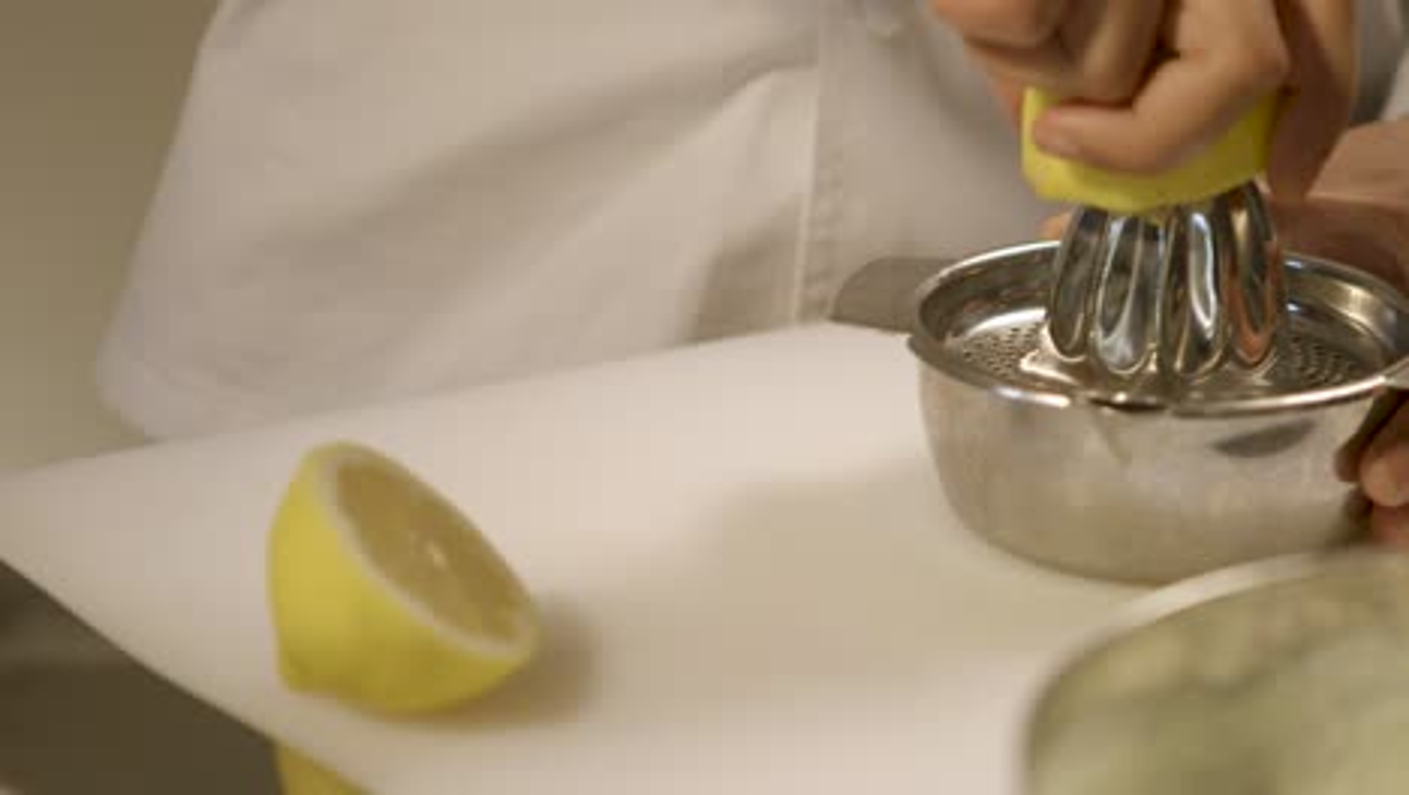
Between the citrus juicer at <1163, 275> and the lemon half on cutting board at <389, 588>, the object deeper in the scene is the citrus juicer.
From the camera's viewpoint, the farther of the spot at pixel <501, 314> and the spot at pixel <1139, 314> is the spot at pixel <501, 314>.
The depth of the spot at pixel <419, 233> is seventy-six centimetres.
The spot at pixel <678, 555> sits sixty centimetres from the camera.
